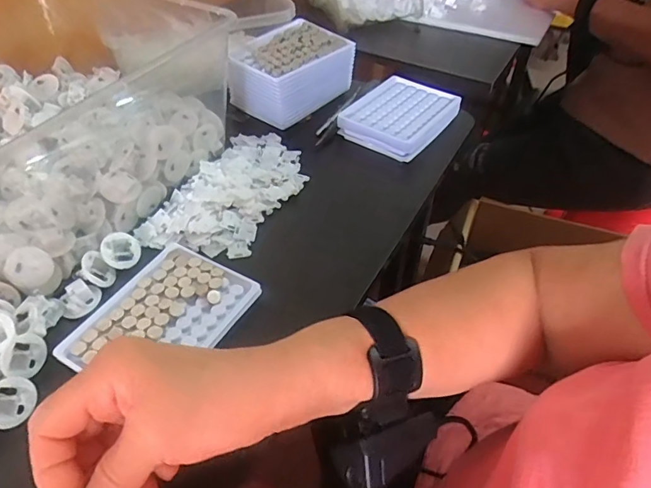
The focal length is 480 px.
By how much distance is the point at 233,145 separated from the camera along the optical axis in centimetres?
55.4

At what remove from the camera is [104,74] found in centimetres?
51.6

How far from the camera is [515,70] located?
149.1 cm

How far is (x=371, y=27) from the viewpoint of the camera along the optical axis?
0.747m

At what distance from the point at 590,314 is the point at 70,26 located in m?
0.620

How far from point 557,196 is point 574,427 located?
85.6cm

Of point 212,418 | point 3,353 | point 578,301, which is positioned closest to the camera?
point 212,418

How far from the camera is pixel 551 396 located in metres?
0.288

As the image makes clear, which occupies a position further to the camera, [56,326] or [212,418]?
[56,326]

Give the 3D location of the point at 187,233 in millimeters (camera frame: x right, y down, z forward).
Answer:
(-128, -10, 446)

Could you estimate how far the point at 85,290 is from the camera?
394 mm

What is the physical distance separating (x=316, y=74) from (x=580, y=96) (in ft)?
1.953

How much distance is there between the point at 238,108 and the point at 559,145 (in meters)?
0.653

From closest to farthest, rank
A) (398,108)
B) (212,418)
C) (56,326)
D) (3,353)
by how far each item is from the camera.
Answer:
1. (212,418)
2. (3,353)
3. (56,326)
4. (398,108)

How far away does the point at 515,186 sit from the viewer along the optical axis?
1.001m

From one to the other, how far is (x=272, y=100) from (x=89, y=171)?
216 millimetres

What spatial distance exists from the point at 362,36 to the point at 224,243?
17.32 inches

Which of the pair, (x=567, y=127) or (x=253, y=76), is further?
(x=567, y=127)

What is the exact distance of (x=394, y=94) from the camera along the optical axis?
0.597 metres

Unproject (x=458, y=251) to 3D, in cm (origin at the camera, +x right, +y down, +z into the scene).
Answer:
(18.5, 1.0, 65.7)

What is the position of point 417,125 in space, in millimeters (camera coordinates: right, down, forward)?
(106, -136, 546)

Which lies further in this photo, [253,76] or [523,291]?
[253,76]

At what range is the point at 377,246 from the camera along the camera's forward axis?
0.468 meters
